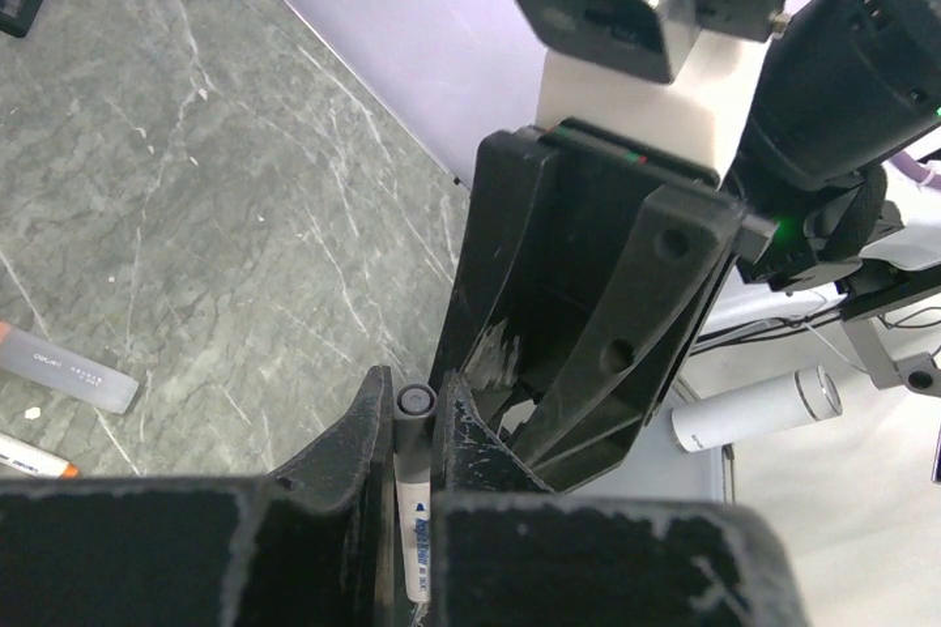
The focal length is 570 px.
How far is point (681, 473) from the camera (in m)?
0.792
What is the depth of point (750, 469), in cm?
109.7
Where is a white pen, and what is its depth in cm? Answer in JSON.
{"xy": [0, 453], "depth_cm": 28.9}
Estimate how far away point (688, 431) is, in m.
0.812
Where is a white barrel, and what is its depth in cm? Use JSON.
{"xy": [790, 401], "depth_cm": 71.7}
